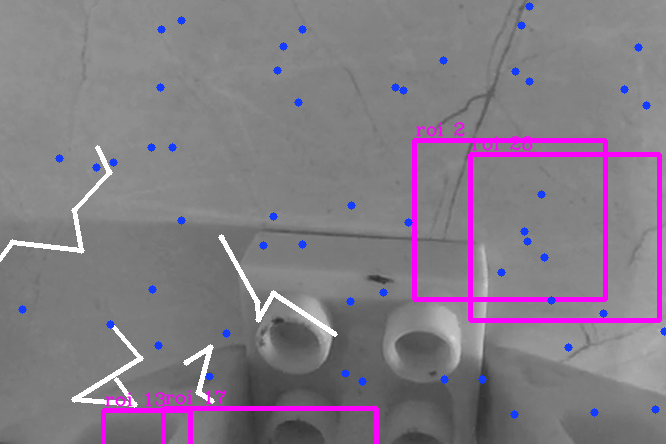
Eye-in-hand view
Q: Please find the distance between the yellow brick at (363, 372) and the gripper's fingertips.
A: about 14mm
